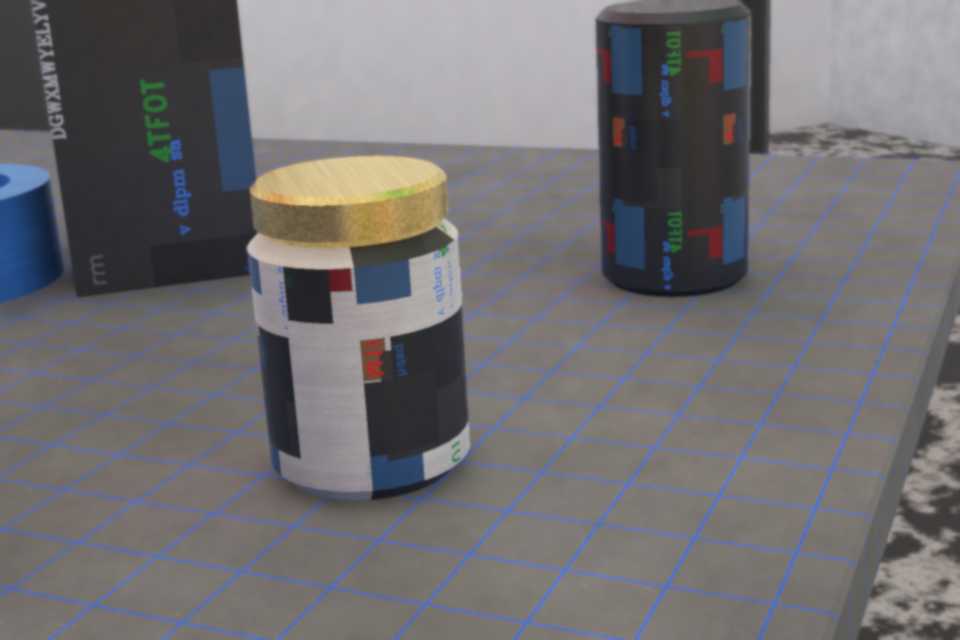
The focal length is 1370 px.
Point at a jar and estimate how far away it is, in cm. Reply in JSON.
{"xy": [359, 325], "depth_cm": 39.6}
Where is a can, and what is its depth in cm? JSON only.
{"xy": [674, 145], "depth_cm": 57.1}
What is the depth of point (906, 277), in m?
0.61
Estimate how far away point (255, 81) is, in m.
3.91
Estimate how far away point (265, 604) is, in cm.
36.3
